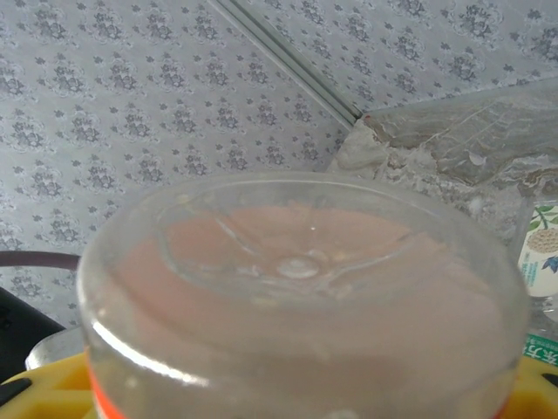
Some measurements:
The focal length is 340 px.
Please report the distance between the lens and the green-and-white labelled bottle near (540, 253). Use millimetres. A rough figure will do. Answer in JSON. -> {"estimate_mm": 255}
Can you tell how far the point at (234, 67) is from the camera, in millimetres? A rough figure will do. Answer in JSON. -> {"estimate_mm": 687}
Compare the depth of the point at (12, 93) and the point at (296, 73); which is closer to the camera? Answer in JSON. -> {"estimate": "point at (12, 93)"}
